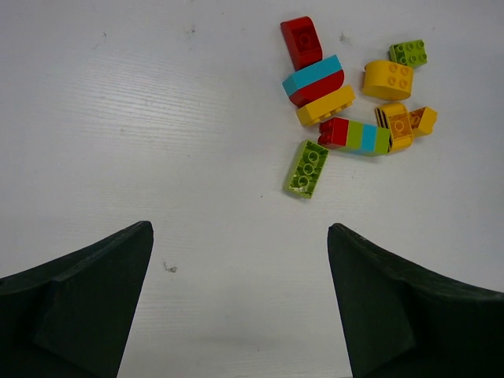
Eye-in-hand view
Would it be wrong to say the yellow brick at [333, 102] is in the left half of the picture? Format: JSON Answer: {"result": "yes"}
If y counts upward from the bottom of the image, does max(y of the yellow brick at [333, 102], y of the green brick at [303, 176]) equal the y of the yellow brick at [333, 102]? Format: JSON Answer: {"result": "yes"}
